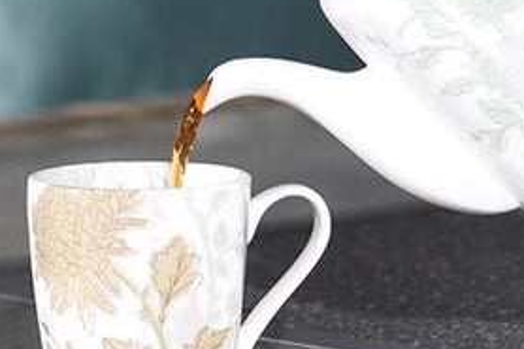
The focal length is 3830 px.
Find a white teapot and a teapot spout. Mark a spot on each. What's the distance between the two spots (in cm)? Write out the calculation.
White teapot: pixel (523, 34), depth ≈ 148.8 cm
Teapot spout: pixel (376, 129), depth ≈ 150.1 cm
Offset across the image ≈ 6.8 cm
Depth offset = 150.1 − 148.8 = 1.3 cm
Distance = √(offset across the image² + depth offset²) = √(6.8² + 1.3²) = 6.9 cm
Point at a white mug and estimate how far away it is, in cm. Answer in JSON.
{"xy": [151, 285], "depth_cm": 143.5}
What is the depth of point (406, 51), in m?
1.483
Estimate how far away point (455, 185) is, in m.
1.513
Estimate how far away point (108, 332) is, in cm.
143.9
